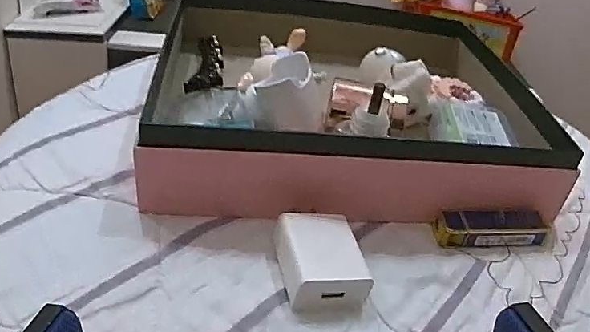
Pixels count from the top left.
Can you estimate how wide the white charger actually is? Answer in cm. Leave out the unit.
4.3

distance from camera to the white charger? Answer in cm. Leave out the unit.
23.8

